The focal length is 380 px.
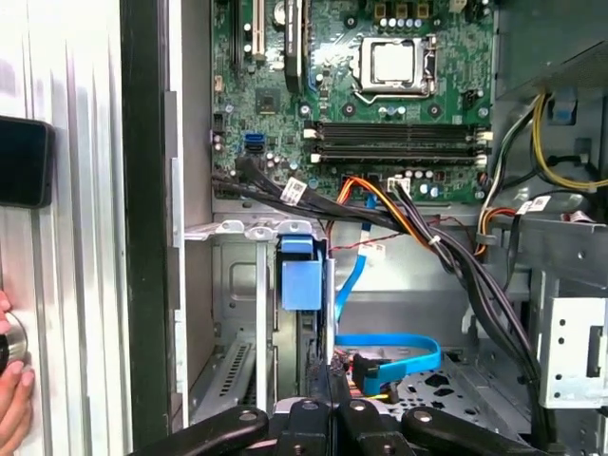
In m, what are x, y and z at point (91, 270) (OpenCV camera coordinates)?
(-0.204, 0.036, 0.362)

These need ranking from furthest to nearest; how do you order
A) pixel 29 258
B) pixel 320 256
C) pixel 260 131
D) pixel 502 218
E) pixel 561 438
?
pixel 29 258 → pixel 260 131 → pixel 502 218 → pixel 561 438 → pixel 320 256

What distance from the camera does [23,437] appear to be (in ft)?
1.18

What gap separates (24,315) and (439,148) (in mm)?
424

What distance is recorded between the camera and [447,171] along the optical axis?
332 millimetres

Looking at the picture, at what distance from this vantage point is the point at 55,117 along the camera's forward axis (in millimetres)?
348

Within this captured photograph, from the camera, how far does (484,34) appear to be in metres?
0.32

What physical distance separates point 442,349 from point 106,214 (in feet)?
1.14

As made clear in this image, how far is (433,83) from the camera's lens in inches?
12.76

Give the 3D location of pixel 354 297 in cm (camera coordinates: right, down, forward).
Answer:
(5.0, 6.2, 36.2)

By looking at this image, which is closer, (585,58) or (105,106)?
(585,58)

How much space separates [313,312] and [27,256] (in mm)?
315

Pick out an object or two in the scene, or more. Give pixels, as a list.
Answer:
- blue flat cable (386, 343)

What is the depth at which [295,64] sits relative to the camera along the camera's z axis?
261mm

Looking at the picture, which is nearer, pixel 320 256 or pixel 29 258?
pixel 320 256

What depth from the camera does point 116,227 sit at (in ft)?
1.18

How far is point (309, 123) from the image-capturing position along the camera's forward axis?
0.31 metres

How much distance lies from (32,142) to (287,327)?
302 mm
